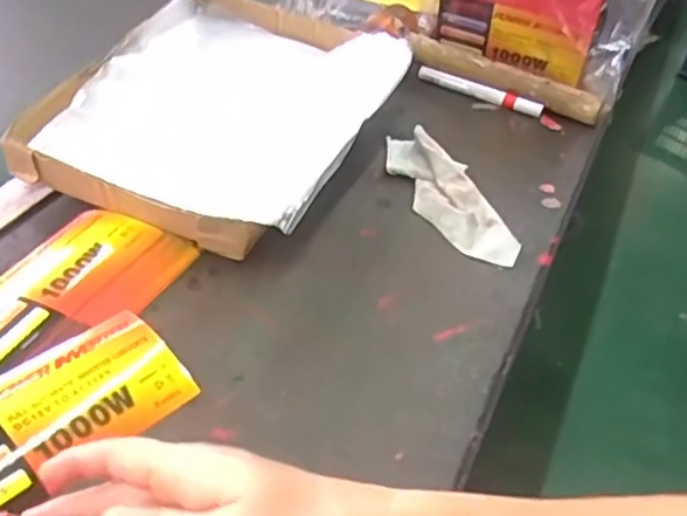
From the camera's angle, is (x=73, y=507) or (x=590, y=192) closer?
(x=73, y=507)

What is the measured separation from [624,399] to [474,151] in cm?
89.8

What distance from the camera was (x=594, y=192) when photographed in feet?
6.100

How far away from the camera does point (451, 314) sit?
0.532 metres

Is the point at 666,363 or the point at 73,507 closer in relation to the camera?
the point at 73,507

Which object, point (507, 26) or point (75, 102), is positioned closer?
point (75, 102)

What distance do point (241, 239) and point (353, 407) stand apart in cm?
14.9

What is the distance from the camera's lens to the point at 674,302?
5.135ft

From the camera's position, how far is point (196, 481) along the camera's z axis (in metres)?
0.305

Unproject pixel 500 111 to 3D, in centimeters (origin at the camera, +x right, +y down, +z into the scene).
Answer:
(16.3, -15.1, 75.7)

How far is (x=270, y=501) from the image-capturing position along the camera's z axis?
293 millimetres

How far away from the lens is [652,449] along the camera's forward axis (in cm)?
134.4

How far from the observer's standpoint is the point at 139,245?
54.8 centimetres

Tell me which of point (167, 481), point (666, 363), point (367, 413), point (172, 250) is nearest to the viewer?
point (167, 481)

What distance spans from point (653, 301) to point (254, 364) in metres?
1.306

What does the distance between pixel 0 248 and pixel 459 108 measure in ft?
1.510

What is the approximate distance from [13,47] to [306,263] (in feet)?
2.091

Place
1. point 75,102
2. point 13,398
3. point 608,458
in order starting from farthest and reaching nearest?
point 608,458, point 75,102, point 13,398

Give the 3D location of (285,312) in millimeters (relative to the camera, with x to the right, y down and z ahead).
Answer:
(-42, 40, 530)

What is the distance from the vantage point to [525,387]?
1.359 m

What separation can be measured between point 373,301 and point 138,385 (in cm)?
18.2

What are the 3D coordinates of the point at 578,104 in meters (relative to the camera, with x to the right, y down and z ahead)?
(0.241, -0.157, 0.748)

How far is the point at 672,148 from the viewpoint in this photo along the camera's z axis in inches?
81.63
